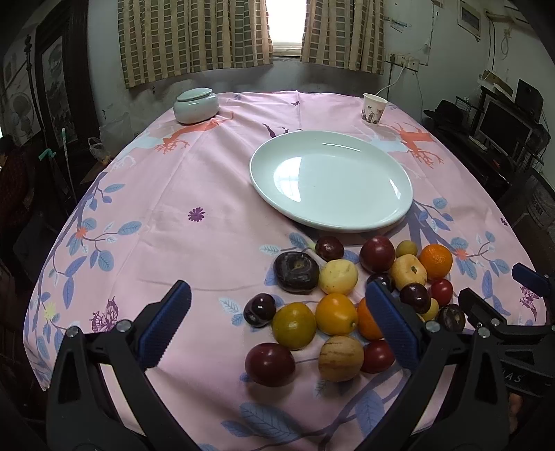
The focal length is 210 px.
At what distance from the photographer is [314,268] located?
0.675 feet

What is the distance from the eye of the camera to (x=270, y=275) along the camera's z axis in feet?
0.726

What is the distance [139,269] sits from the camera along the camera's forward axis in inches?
8.53

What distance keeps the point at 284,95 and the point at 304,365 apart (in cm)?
76.2

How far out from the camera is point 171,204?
0.971 feet

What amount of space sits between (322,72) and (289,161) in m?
1.008

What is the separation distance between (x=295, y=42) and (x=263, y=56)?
0.209m

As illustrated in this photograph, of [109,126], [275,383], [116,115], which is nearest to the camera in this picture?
[275,383]

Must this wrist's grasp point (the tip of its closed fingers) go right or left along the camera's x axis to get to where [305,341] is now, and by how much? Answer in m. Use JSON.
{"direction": "right", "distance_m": 0.023}

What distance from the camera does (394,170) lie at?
0.324m

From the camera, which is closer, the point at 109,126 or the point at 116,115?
the point at 109,126

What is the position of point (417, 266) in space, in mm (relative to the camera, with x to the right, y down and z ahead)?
(152, 50, 192)

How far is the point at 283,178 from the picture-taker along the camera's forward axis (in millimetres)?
328

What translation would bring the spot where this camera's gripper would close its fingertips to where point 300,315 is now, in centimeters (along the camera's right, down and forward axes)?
(1.9, 4.3, 3.0)

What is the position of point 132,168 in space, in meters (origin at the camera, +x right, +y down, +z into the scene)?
(-0.308, -0.111, 0.367)

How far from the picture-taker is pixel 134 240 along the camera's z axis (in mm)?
246

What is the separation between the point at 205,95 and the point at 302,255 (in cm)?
52.8

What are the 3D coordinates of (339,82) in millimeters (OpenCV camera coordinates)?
(365, -813, 1029)

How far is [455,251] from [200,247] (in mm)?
357

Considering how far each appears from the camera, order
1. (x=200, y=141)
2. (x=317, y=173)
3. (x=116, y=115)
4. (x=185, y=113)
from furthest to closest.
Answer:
(x=116, y=115) > (x=185, y=113) > (x=200, y=141) > (x=317, y=173)

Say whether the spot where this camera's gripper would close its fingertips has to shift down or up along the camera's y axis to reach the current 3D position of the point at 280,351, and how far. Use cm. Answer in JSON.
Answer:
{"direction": "down", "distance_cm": 6.4}

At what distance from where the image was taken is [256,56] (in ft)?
2.820

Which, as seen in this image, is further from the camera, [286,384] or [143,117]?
[143,117]

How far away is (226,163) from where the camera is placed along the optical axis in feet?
1.201

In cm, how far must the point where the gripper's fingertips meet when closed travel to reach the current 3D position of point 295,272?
7.6

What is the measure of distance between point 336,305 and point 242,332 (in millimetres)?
90

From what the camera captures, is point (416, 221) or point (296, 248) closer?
point (296, 248)
